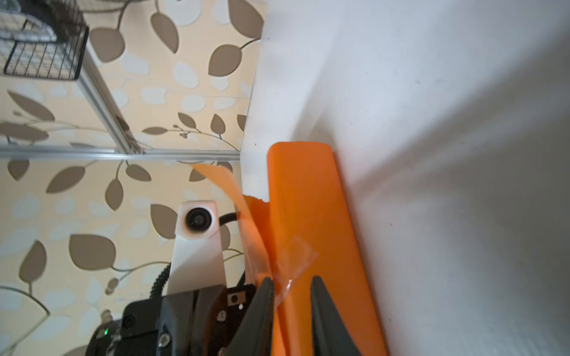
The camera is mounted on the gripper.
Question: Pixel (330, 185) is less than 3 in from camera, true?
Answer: nope

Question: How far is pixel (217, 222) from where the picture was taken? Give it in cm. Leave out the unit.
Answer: 20.2

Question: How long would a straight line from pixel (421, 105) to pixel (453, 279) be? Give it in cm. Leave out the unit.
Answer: 8.7

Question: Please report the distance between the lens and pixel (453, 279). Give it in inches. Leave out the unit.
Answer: 3.9

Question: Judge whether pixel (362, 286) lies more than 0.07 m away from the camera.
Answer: yep

